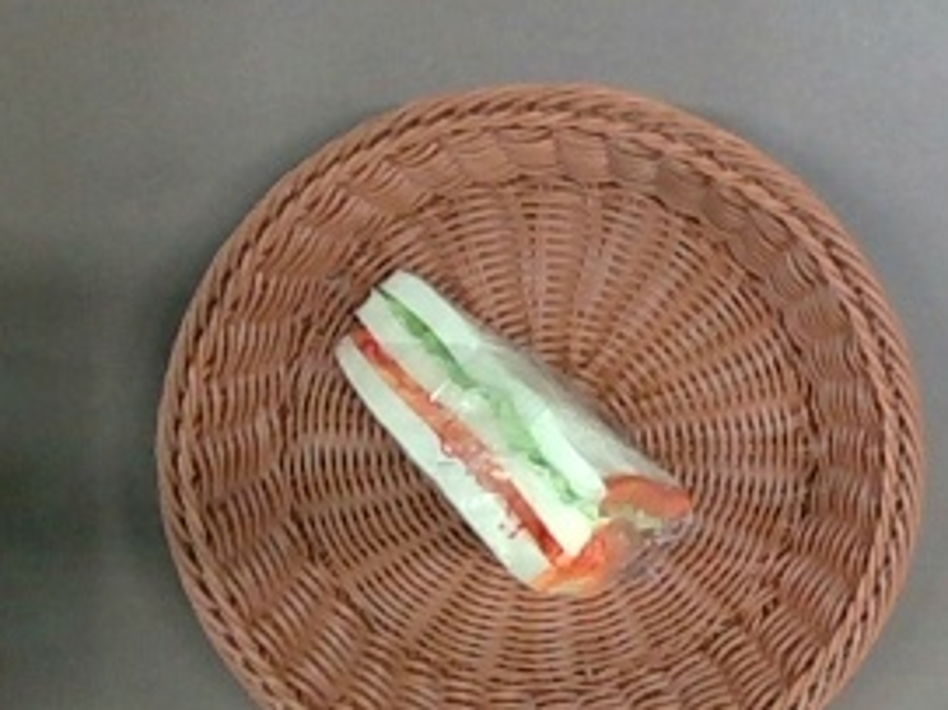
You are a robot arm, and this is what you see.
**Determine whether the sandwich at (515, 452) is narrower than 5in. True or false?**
true

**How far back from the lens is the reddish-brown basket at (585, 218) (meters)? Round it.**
Estimated at 0.54m.

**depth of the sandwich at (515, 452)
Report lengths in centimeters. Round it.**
I'd say 47cm.

